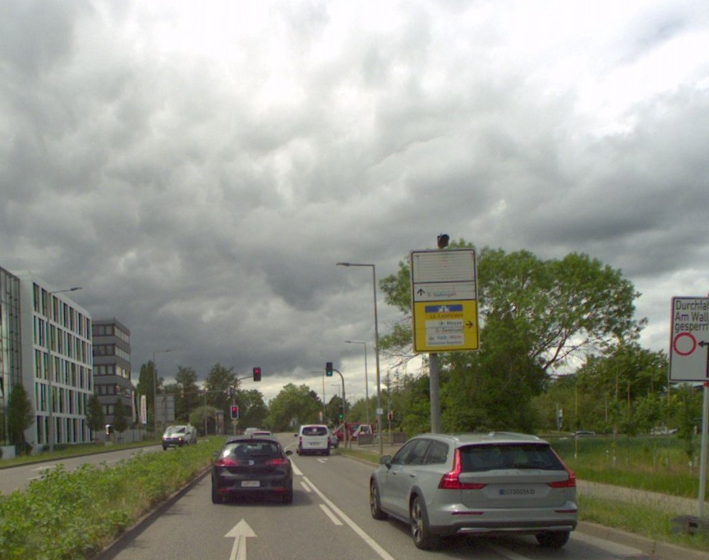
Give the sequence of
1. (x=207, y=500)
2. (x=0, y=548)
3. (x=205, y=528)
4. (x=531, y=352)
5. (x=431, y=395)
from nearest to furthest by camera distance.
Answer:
1. (x=0, y=548)
2. (x=205, y=528)
3. (x=207, y=500)
4. (x=531, y=352)
5. (x=431, y=395)

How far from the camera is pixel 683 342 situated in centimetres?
860

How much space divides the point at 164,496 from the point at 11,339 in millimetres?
60999

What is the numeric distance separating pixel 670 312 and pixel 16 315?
225 feet

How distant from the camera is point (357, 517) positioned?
36.3ft

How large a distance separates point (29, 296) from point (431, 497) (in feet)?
222

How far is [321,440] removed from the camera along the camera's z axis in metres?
38.0

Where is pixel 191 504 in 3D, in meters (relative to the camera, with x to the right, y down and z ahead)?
(-3.33, 4.47, 12.72)

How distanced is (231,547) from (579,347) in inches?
1555

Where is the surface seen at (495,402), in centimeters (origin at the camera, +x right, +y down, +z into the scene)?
(821, 727, 4096)

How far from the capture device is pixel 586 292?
128 ft

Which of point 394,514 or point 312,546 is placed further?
point 394,514

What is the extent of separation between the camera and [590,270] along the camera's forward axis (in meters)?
40.1

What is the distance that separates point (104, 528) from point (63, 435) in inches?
2902

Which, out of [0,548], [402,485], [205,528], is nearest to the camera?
[0,548]

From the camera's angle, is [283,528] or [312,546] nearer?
[312,546]

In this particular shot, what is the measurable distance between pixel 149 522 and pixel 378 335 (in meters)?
30.3

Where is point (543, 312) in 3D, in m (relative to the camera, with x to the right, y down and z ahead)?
(11.19, 2.25, 43.65)

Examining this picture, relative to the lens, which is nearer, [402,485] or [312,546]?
[312,546]

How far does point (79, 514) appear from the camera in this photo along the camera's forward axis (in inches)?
289

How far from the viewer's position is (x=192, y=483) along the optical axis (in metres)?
16.8

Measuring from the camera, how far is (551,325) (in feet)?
124

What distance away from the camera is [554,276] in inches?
1588
